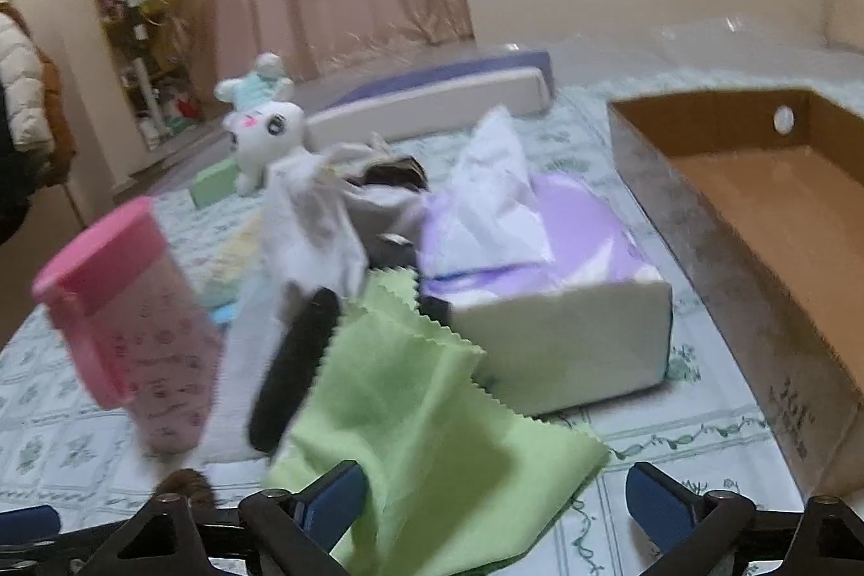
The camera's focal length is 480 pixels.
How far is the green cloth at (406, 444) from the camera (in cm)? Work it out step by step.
Physical size ≈ 9.9 cm
Edges: (320, 367), (524, 551)
Size in the image = √((524 − 320)² + (551 − 367)²) = 275 px
Depth = focal length × physical size ÷ size in the image = 480 × 9.9 ÷ 275 = 17.3 cm
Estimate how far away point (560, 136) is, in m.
0.475
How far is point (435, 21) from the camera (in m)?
1.668
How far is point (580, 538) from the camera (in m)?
0.167
